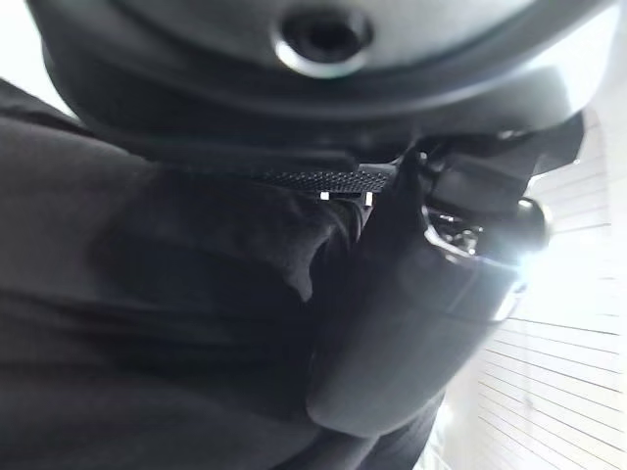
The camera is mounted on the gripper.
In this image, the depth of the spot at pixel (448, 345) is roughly 2.9 in.
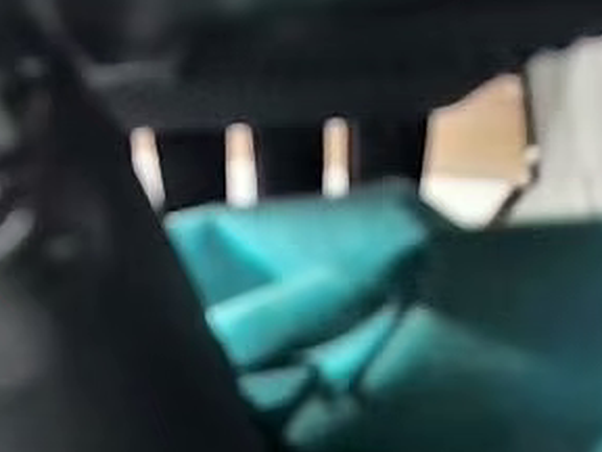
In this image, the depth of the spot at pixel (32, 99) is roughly 2.4 in.
